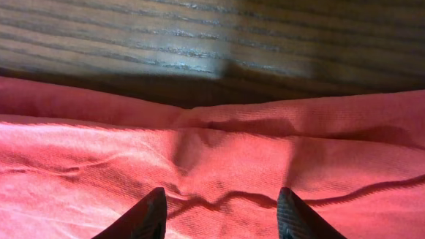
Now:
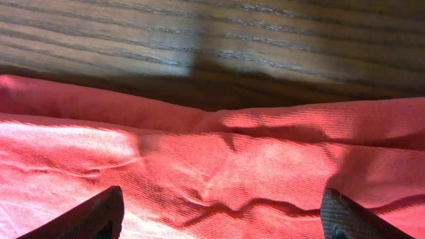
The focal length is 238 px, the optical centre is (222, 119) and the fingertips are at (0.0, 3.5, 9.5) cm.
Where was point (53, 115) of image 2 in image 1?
[30, 114]
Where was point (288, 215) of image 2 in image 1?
[262, 207]
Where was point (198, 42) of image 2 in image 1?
[175, 42]
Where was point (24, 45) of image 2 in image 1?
out of view
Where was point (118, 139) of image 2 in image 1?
[97, 136]
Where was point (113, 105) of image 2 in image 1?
[92, 103]
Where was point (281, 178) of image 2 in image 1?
[255, 171]
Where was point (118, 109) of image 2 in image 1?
[97, 108]
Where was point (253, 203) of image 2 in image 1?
[229, 195]
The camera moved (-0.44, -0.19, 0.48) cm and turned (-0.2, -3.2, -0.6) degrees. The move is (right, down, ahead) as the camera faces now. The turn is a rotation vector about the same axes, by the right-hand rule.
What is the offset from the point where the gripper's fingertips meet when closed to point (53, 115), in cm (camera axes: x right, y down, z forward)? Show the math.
Same point in image 1: (30, 114)
Lens distortion: small
Without the rotation = (30, 114) rotated by (0.2, 3.2, 0.6) degrees = (51, 112)
Disparity in y = 112 - 115 = -3 px, too small to triangulate
Estimated depth ≈ 11.5 cm
Right of the camera = (x - centre x) * depth / focal length = (53 - 222) * 11.5 / 238 = -8.2 cm
Down from the camera = (y - centre y) * depth / focal length = (115 - 119) * 11.5 / 238 = -0.2 cm
From the fingertips = (right, down, depth) - fingertips = (-8.2, -0.2, 11.5) - (0.0, 3.5, 9.5) = (-8.2, -3.7, 2.0) cm
Is that point where the fingertips would close? no
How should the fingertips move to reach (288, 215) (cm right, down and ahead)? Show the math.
Same point in image 1: (262, 207)
Lens distortion: small
Without the rotation = (262, 207) rotated by (0.2, 3.2, 0.6) degrees = (275, 208)
Disparity in x = 275 - 288 = -13 px
Pixels from centre = 275 - 222 = 53 px
Depth = (focal length * move right - pixels from centre * move ahead) / disparity = (238 * (-0.44) - 53 * 0.48) / (-13) = (-104.72 - 25.44) / (-13) = -130.16 / (-13) = 10.0 cm
Right of the camera = (x - centre x) * depth / focal length = (288 - 222) * 10.0 / 238 = 2.8 cm
Down from the camera = (y - centre y) * depth / focal length = (215 - 119) * 10.0 / 238 = 4.0 cm
From the fingertips = (right, down, depth) - fingertips = (2.8, 4.0, 10.0) - (0.0, 3.5, 9.5) = (2.8, 0.5, 0.5) cm
Is that point where the fingertips would close? maybe
